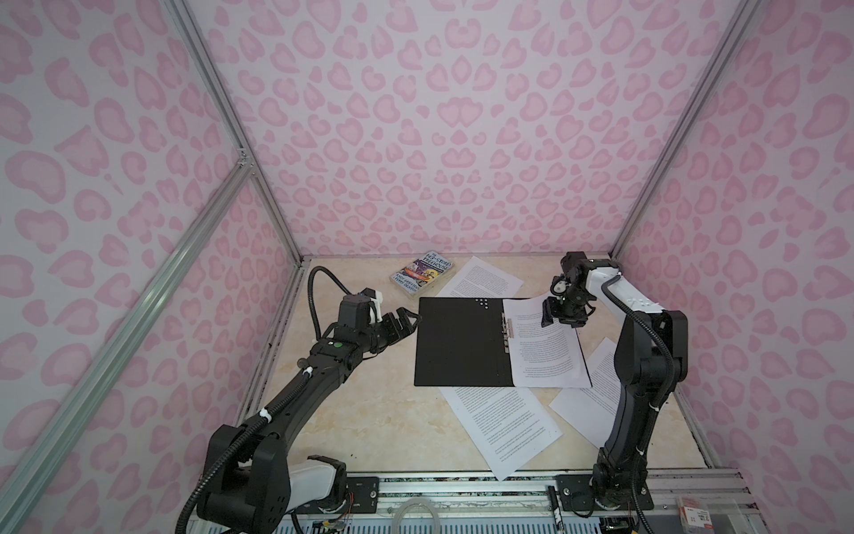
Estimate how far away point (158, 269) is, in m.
0.67
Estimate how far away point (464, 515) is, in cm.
72.5
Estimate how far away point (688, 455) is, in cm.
80.5
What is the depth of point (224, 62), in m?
0.79
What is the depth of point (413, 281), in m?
1.13
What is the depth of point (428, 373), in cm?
93.5
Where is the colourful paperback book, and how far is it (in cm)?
(424, 270), 115.9 cm
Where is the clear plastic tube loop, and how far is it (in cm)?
(437, 525), 71.2 cm
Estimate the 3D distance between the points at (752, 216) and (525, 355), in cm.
61.6
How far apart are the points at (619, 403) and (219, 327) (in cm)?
93.9
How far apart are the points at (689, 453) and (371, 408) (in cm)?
79.9
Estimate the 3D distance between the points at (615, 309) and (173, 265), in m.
0.88
